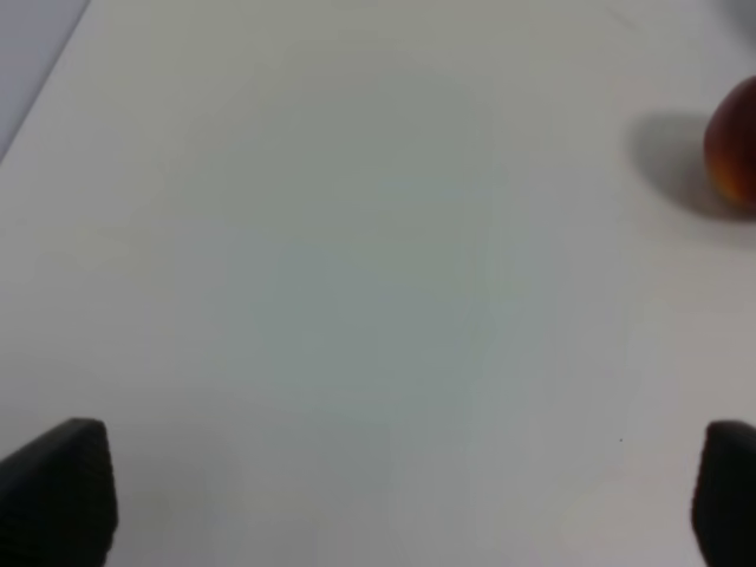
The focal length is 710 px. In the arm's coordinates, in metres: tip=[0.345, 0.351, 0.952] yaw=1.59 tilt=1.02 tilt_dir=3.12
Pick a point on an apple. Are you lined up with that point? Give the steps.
Apple: at (735, 160)
Where the gripper would land if lowered straight down: below the picture
Error right in the picture ≈ 0.199 m
Error up in the picture ≈ 0.236 m
Picture right, in the arm's axes = (cos(yaw), sin(yaw)) = (cos(1.59), sin(1.59)) = (-0.019, 1.000)
Picture up, in the arm's axes = (-sin(yaw), cos(yaw)) = (-1.000, -0.019)
Move = error right × picture right + error up × picture up = 0.199 × (-0.019, 1.000) + 0.236 × (-1.000, -0.019) = (-0.240, 0.195) m
New position = tip + move = (0.345, 0.351) + (-0.240, 0.195) = (0.105, 0.546) m
Length of the move = √((-0.240)² + 0.195²) = 0.309 m
Lined up (within 0.02 m)? 0.309 ≥ 0.02, so no
